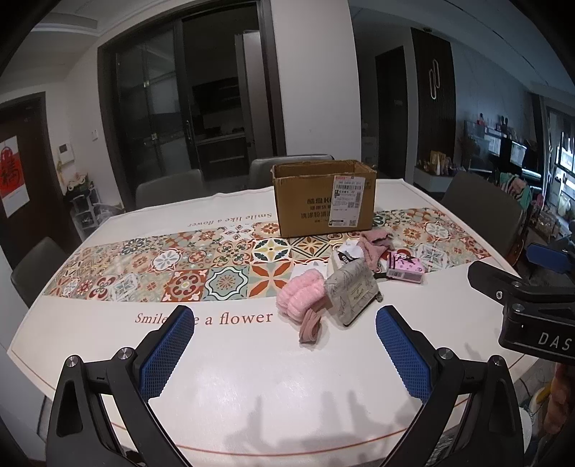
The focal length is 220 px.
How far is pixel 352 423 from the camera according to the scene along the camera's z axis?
18.6cm

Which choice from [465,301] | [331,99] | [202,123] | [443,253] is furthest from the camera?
[202,123]

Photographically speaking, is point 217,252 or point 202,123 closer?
point 217,252

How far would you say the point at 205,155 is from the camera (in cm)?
320.6

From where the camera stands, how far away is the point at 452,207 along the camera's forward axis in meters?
0.615

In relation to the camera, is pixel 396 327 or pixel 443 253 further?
pixel 443 253

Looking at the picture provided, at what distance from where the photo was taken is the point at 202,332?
32.0cm

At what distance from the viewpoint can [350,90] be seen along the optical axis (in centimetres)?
127.5

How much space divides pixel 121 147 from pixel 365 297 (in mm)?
2184

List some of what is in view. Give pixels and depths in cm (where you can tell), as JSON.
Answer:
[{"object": "rolled pink sock", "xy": [311, 325], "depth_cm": 28.0}, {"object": "grey pouch", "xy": [354, 294], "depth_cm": 31.6}, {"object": "pink tissue pack", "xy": [405, 267], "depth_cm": 36.1}, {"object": "fluffy pink band", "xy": [301, 295]}, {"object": "patterned tile runner", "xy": [180, 266], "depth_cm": 47.5}, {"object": "white table", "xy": [252, 377], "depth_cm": 25.4}]

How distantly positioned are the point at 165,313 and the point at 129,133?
1.902 metres

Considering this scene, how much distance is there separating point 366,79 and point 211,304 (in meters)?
4.057

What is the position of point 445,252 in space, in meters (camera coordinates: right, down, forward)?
(0.379, 0.018, 0.424)

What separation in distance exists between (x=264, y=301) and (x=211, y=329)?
10.3 cm

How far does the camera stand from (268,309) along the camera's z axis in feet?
1.167

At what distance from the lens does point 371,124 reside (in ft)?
10.432

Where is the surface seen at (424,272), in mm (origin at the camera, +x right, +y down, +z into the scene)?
(282, 57, 380)

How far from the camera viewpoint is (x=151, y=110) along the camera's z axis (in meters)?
1.333
